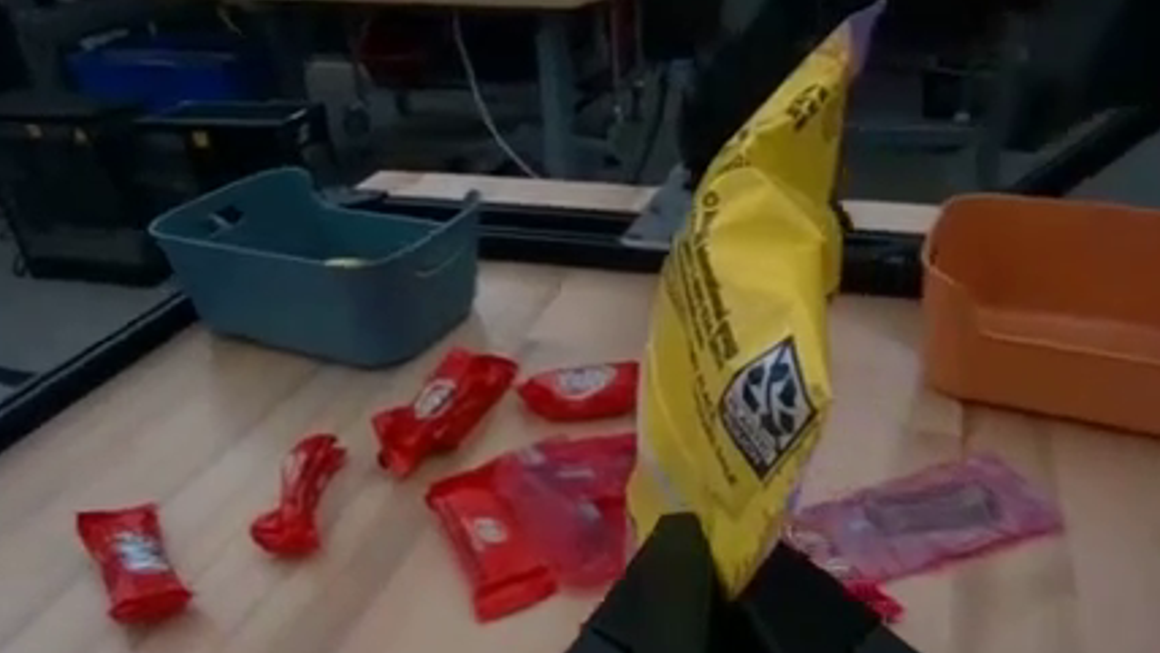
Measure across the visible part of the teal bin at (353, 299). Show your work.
Real span: about 20.8 cm
Edge pixels: (153, 238), (474, 292)
Span in the image = sqrt((474 - 153)^2 + (292 - 238)^2) = 326 px
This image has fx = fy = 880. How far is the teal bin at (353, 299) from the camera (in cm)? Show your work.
Distance from the camera = focal length * real span / span in the image = 880 * 20.8 / 326 = 56.1 cm
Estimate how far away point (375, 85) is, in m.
3.630
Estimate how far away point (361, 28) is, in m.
3.532
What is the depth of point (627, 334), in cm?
58.6
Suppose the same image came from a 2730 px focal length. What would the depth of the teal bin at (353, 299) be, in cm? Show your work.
Distance from the camera = focal length * real span / span in the image = 2730 * 20.8 / 326 = 174.2 cm
